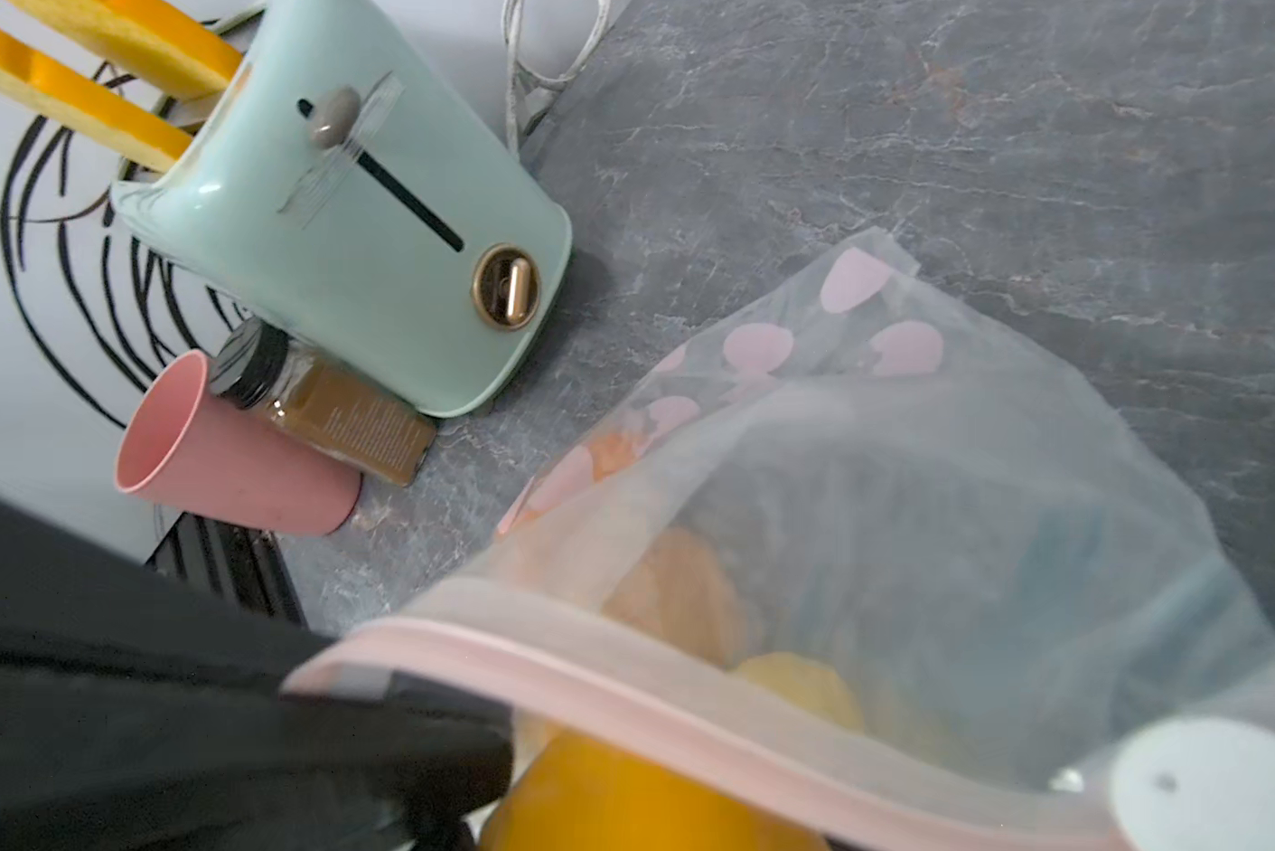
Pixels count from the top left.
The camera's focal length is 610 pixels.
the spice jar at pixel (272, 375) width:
4.1 centimetres
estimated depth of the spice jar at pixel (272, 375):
29.5 centimetres
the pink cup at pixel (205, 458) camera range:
30.4 centimetres
